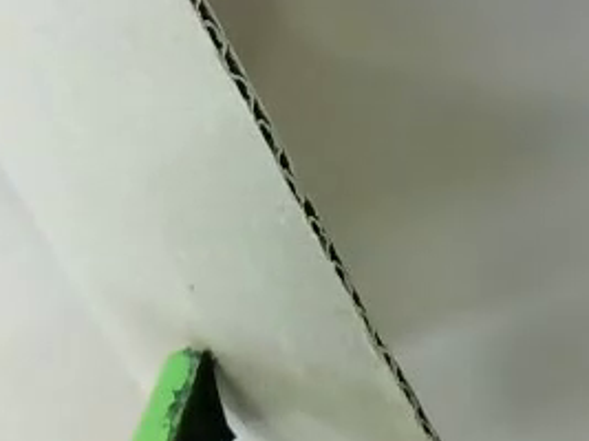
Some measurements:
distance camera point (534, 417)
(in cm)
32.3

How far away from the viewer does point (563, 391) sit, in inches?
12.5

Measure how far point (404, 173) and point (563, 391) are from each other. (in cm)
11.8

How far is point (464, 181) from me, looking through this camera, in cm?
29.1

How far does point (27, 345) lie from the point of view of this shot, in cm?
32.3

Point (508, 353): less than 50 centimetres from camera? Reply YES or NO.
YES

